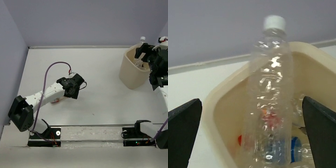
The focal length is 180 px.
Operator: Distance of pixel (x=290, y=19) relative to the bin located at (x=327, y=74)? In meters, please.
Robot: 0.329
Operator: So how far is pixel (x=248, y=75) from pixel (x=254, y=78)? In meters, please.
Robot: 0.011
Operator: depth from camera for the bin located at (x=327, y=74)
In meters, please.
Robot: 0.267
